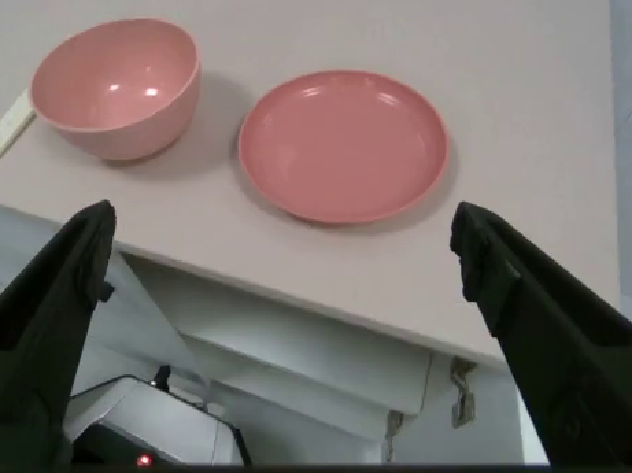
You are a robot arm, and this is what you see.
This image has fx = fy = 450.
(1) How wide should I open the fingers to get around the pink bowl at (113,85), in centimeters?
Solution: Around 14.5cm.
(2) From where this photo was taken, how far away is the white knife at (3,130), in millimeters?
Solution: Around 441mm.
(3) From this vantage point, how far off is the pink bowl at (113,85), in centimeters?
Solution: Around 42.8cm.
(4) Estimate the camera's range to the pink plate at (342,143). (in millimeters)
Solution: Around 388mm.
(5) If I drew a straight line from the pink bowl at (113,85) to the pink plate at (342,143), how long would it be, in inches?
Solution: Around 8.8in.
